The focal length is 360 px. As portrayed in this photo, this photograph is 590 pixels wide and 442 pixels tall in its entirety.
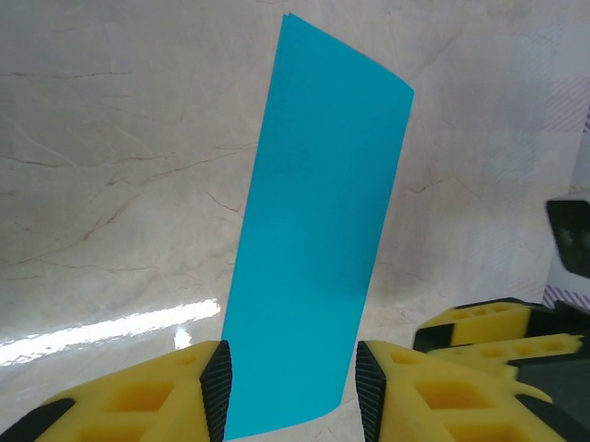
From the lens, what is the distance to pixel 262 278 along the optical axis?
16.3 cm

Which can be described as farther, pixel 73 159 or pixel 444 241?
pixel 444 241

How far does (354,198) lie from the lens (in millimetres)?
195

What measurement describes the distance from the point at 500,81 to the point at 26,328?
1.141 feet

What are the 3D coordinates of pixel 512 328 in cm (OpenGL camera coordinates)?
(11.9, -5.7, -19.2)

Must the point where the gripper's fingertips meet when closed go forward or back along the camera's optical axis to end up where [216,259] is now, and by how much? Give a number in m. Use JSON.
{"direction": "forward", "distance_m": 0.053}

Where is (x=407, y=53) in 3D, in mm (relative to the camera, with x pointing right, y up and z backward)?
(67, 95, -203)

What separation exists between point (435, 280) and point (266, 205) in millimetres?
191

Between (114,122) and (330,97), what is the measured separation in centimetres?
9.7

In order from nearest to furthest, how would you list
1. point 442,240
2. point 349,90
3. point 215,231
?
point 215,231 < point 349,90 < point 442,240

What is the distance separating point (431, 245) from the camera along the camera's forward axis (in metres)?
0.271

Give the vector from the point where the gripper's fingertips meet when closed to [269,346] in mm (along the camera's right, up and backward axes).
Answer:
(-11, -25, -82)

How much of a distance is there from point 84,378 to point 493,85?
1.084ft

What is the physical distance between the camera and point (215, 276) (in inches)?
5.78

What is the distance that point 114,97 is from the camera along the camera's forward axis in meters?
0.109

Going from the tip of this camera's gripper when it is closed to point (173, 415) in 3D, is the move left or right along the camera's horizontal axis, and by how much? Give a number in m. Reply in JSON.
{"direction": "left", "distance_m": 0.020}

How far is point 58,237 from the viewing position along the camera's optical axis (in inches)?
4.19

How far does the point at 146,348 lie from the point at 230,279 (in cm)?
4.1

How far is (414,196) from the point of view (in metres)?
0.240

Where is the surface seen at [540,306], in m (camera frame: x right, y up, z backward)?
(0.142, -0.048, -0.203)

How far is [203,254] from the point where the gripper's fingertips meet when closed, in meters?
0.063

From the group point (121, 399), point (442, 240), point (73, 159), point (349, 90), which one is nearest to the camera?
point (121, 399)

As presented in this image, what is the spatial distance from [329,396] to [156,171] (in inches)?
6.78

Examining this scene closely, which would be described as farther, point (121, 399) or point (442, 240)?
point (442, 240)

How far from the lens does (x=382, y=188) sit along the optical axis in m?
0.212

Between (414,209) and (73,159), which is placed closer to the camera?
(73,159)

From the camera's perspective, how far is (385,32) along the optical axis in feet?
0.612
